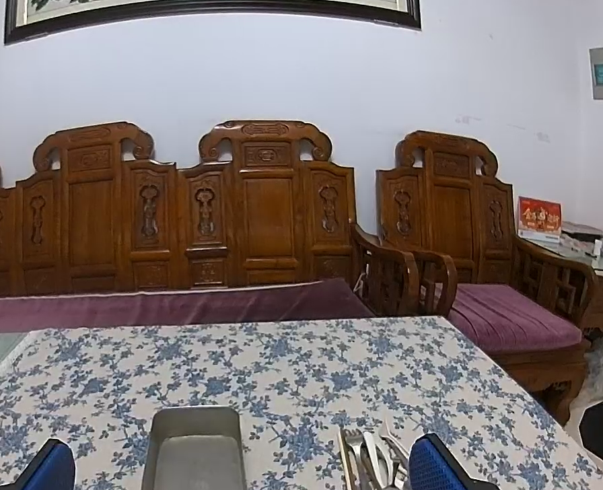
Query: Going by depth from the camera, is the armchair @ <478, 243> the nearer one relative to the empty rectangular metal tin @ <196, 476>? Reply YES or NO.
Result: NO
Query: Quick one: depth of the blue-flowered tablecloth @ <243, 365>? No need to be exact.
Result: 0.8 metres
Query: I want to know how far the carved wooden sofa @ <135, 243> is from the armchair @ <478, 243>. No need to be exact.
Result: 1.5 metres
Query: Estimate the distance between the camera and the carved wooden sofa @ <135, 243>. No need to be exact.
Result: 1.5 metres
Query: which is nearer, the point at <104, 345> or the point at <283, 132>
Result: the point at <104, 345>
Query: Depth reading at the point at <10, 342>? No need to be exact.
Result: 0.8 metres
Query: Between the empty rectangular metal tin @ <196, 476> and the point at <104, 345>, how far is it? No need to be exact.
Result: 0.5 metres
